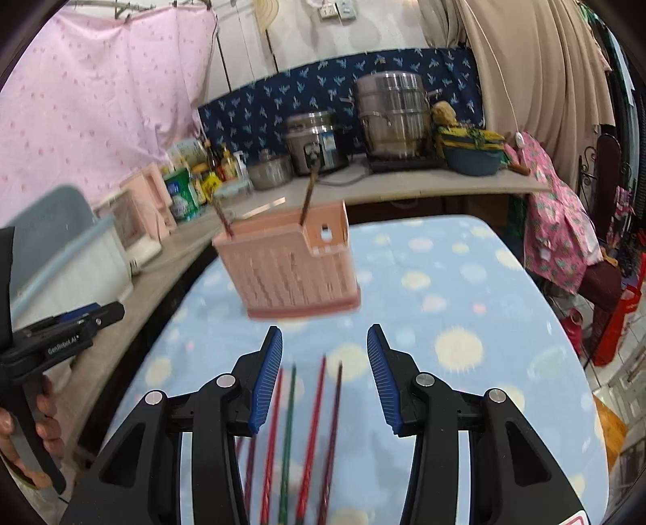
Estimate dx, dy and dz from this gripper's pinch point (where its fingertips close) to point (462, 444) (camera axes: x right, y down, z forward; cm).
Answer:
(13.2, 13.1, 4.2)

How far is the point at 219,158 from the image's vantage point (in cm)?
106.9

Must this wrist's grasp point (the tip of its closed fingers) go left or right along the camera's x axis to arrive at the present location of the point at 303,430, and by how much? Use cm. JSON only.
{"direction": "left", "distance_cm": 2.4}

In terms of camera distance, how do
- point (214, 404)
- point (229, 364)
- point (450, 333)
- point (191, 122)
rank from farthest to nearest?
point (191, 122) → point (229, 364) → point (450, 333) → point (214, 404)

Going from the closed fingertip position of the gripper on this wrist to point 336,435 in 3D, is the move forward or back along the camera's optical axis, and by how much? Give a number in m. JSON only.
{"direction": "forward", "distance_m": 0.089}

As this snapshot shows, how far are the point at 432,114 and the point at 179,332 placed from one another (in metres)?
1.084

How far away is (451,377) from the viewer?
0.237 meters

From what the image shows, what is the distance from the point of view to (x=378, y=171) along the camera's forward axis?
83.7 centimetres

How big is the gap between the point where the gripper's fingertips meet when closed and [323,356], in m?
0.195

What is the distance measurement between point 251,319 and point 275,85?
3.707 feet

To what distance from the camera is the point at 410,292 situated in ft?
1.199

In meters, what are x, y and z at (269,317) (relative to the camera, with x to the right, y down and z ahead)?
(-0.089, 0.073, 0.389)

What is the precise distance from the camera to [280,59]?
943 millimetres

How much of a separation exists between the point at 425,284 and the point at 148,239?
73.1cm

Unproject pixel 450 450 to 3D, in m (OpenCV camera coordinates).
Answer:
(0.032, 0.045, 0.045)

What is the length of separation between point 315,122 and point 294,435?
964 mm

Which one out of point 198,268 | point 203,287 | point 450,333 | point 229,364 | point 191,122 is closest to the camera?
point 450,333

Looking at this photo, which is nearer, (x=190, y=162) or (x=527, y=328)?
(x=527, y=328)

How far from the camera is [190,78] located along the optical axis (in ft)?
2.788

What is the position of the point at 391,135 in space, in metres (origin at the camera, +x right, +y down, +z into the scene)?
(0.229, -0.465, 0.744)

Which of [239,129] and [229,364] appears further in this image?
[239,129]

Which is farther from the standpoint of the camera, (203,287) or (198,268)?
(198,268)

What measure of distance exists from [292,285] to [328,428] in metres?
0.194

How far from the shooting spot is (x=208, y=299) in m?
0.476

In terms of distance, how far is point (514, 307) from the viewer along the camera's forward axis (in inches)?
11.11

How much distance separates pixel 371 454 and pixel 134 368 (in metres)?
0.456

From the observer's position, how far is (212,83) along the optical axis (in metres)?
1.019
